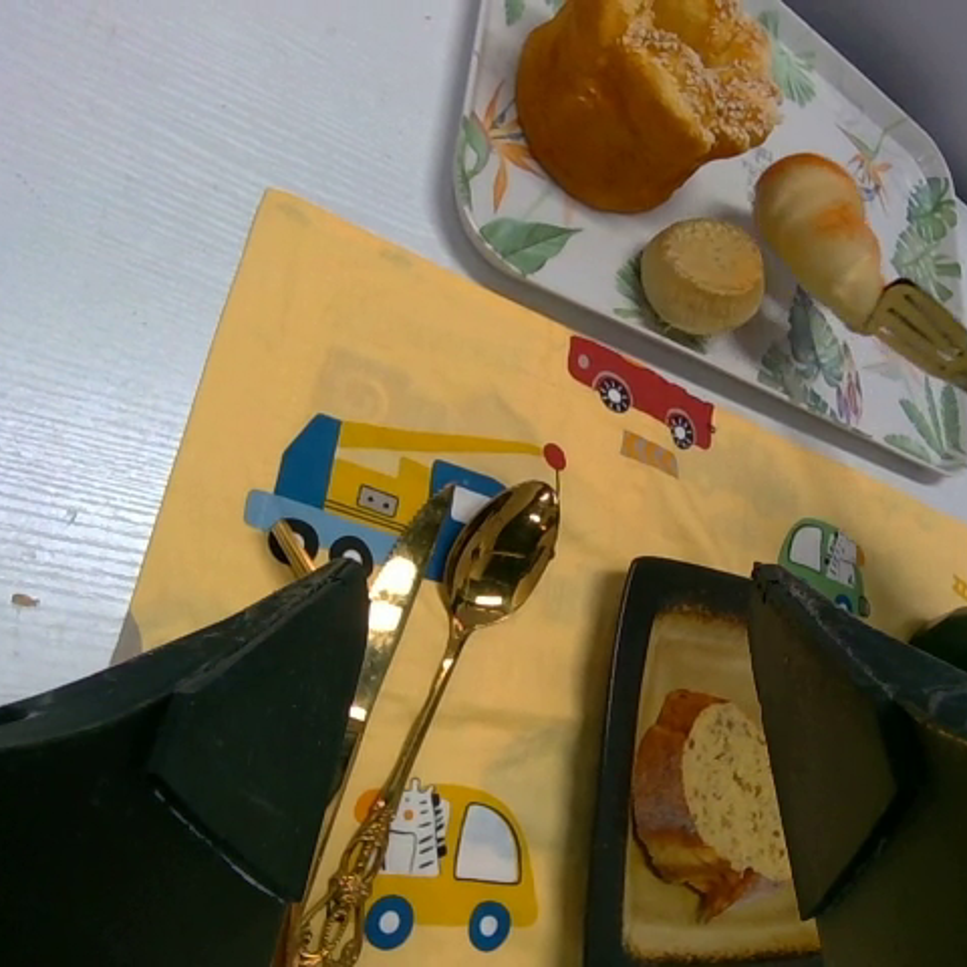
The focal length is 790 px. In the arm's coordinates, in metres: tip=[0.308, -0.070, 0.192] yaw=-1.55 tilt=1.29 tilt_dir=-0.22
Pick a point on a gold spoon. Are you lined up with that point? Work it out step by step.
Gold spoon: pixel (498, 563)
Going straight down, the gripper lands at: (262, 659)
Offset right in the image ≈ 0.081 m
Offset up in the image ≈ 0.041 m
Image right, in the arm's axes = (cos(yaw), sin(yaw)) = (cos(-1.55), sin(-1.55)) = (0.021, -1.000)
Image up, in the arm's axes = (-sin(yaw), cos(yaw)) = (1.000, 0.021)
Move = offset right × image right + offset up × image up = 0.081 × (0.021, -1.000) + 0.041 × (1.000, 0.021) = (0.043, -0.080) m
Target = tip + move = (0.308, -0.070) + (0.043, -0.080) = (0.351, -0.150) m
Distance to move = √(0.043² + (-0.080)²) = 0.091 m
Lined up (within 0.02 m)? 0.091 ≥ 0.02, so no
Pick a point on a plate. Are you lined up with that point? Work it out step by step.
Plate: pixel (681, 629)
Going straight down, the gripper lands at: (262, 659)
Offset right in the image ≈ 0.191 m
Offset up in the image ≈ 0.025 m
Image right, in the arm's axes = (cos(yaw), sin(yaw)) = (cos(-1.55), sin(-1.55)) = (0.021, -1.000)
Image up, in the arm's axes = (-sin(yaw), cos(yaw)) = (1.000, 0.021)
Move = offset right × image right + offset up × image up = 0.191 × (0.021, -1.000) + 0.025 × (1.000, 0.021) = (0.029, -0.190) m
Target = tip + move = (0.308, -0.070) + (0.029, -0.190) = (0.337, -0.260) m
Distance to move = √(0.029² + (-0.190)²) = 0.192 m
Lined up (within 0.02 m)? 0.192 ≥ 0.02, so no
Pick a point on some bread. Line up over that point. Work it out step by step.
Bread: pixel (641, 91)
Going straight down, the gripper lands at: (262, 659)
Offset right in the image ≈ 0.107 m
Offset up in the image ≈ 0.251 m
Image right, in the arm's axes = (cos(yaw), sin(yaw)) = (cos(-1.55), sin(-1.55)) = (0.021, -1.000)
Image up, in the arm's axes = (-sin(yaw), cos(yaw)) = (1.000, 0.021)
Move = offset right × image right + offset up × image up = 0.107 × (0.021, -1.000) + 0.251 × (1.000, 0.021) = (0.253, -0.102) m
Target = tip + move = (0.308, -0.070) + (0.253, -0.102) = (0.561, -0.172) m
Distance to move = √(0.253² + (-0.102)²) = 0.273 m
Lined up before moving (within 0.02 m)? 0.273 ≥ 0.02, so no
